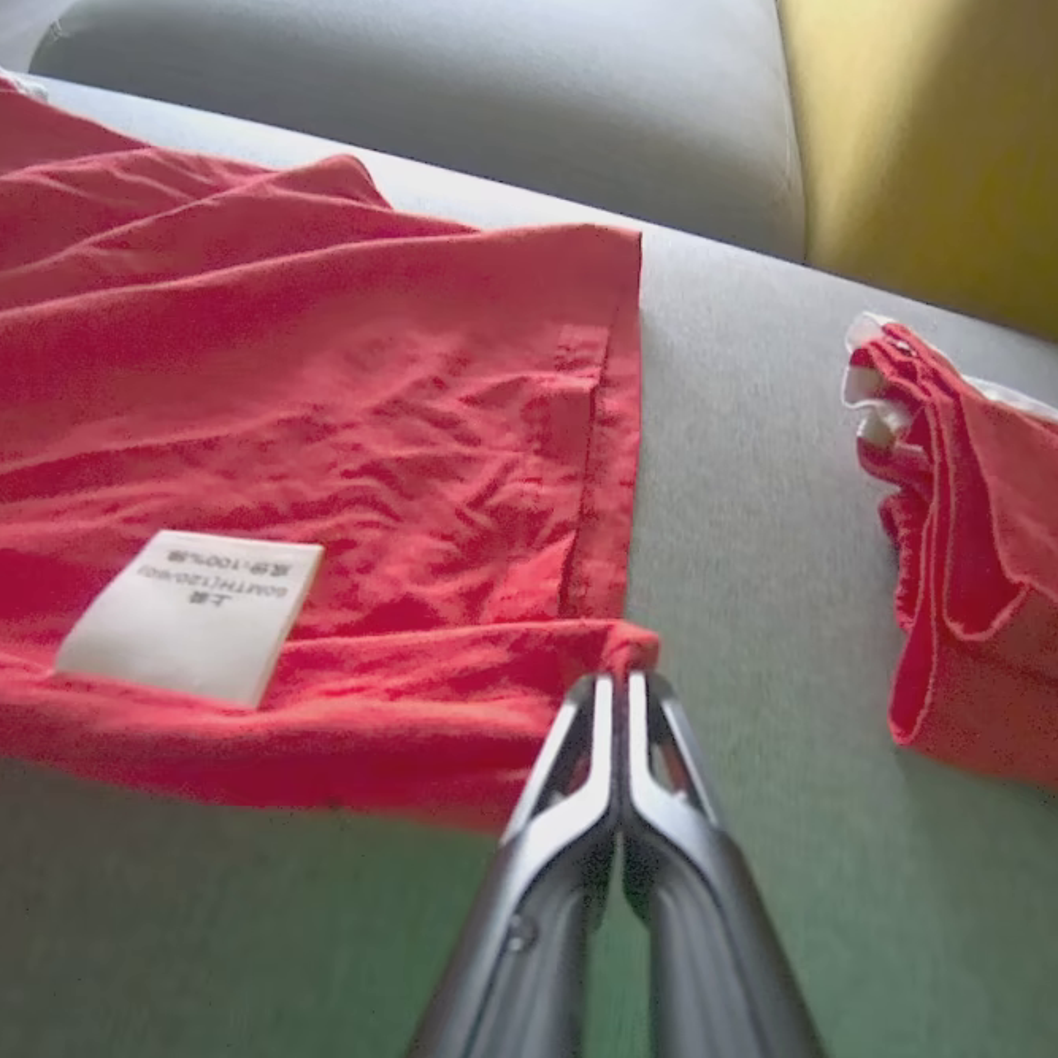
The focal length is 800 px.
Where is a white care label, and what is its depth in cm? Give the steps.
Location: (181, 630)
Endpoints: (100, 592), (290, 628)
Apparent size = sqrt((290 - 100)**2 + (628 - 592)**2) = 193 px
Actual size ~ 4.3 cm
Depth = focal length * actual size / apparent size = 800 * 4.3 / 193 = 17.8 cm
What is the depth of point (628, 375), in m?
0.270
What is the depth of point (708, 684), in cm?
20.9
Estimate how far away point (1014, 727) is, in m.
0.196
